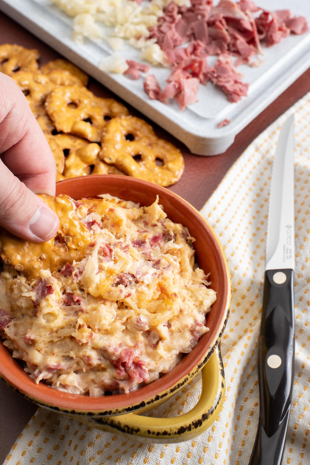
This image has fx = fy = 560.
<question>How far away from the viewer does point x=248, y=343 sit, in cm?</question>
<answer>26.0 cm.</answer>
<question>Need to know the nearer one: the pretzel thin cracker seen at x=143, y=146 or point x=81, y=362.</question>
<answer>Should be point x=81, y=362.</answer>
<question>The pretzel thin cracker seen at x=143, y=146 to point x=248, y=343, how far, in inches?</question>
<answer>I get 4.8 in.</answer>
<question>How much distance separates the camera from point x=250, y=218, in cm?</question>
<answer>I'd say 30.0 cm.</answer>
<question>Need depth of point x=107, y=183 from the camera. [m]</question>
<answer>About 0.245 m.</answer>
